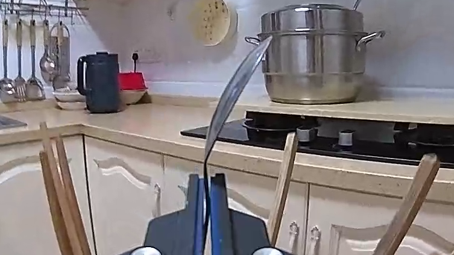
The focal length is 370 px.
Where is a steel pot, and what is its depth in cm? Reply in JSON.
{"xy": [316, 54], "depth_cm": 87.6}
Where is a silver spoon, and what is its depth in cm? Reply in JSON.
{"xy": [4, 84], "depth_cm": 151.3}
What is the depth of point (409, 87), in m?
1.030
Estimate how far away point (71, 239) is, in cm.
15.6
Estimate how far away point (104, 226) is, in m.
1.176
